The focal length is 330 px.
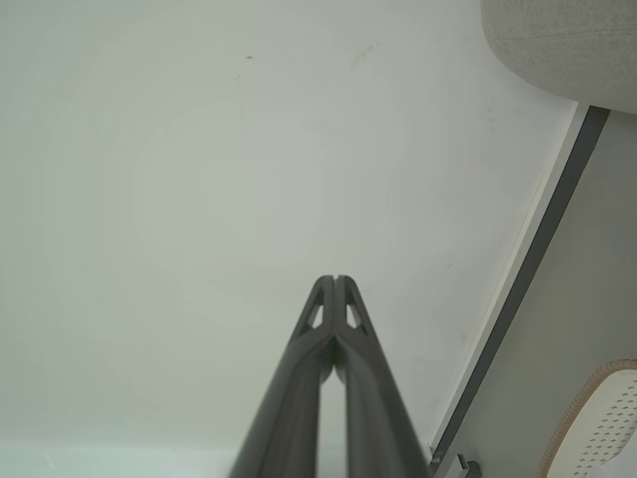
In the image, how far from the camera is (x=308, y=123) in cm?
53.3

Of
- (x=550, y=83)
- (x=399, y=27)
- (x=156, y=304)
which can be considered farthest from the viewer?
(x=156, y=304)

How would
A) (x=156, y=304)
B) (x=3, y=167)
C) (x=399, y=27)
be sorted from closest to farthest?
(x=399, y=27) < (x=3, y=167) < (x=156, y=304)

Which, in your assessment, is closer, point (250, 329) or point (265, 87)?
point (265, 87)

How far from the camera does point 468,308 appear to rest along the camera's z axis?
0.714 meters

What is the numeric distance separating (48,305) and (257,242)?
1.552 feet

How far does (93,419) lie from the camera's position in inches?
33.96

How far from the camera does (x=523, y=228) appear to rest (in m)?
0.620

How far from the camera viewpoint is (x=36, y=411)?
0.844 metres

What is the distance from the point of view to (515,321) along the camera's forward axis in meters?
0.710

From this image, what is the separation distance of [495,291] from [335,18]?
604mm

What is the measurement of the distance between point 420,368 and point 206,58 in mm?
793

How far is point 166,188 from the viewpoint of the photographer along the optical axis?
58.1 centimetres

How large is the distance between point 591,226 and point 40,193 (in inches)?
38.02

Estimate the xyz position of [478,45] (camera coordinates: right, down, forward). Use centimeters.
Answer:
(23.9, -29.0, 48.3)

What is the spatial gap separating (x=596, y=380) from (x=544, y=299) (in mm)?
319

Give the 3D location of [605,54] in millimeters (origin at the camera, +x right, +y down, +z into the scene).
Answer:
(194, -126, 207)

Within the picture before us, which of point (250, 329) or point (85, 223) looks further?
point (250, 329)

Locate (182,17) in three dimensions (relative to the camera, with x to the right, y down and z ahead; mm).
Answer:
(-187, -304, 471)

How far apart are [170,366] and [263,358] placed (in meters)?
0.224

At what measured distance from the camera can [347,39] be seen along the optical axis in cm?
48.2

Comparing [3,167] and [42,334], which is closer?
[3,167]

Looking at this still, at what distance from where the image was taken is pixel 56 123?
0.531m
